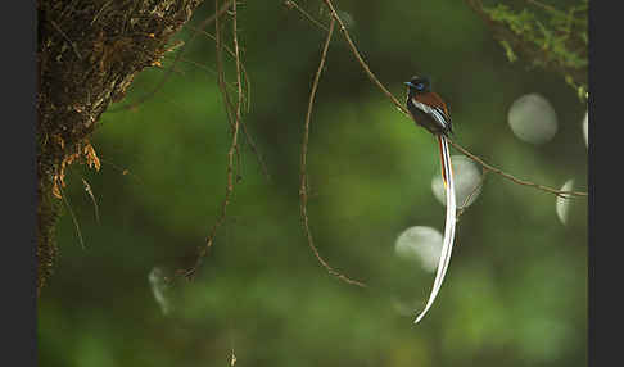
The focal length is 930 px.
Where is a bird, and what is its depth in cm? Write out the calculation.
Pixel: (441, 130)
Edge pixels: (423, 317), (428, 78)
Size in the image = sqrt((428 - 423)**2 + (317 - 78)**2) = 239 px
Physical size ~ 33.0 cm
Depth = focal length * physical size / size in the image = 930 * 33.0 / 239 = 128.4 cm
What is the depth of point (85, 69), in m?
1.04
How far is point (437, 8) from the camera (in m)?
1.34
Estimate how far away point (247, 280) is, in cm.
136.2
